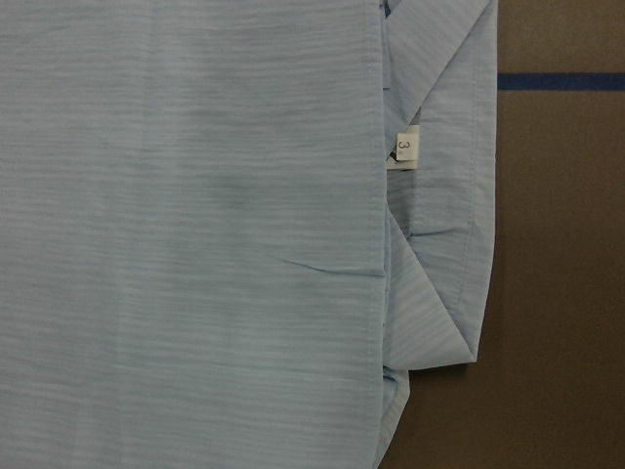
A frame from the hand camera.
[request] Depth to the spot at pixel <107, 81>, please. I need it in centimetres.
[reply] About 29.0 centimetres.
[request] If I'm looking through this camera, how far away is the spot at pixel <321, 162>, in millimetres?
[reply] About 260 millimetres.
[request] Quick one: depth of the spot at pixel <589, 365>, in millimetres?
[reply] About 224 millimetres.
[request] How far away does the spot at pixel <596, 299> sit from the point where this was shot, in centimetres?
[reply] About 22.7 centimetres.
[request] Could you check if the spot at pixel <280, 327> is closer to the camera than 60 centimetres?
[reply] Yes.
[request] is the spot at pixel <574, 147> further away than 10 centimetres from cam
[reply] Yes.
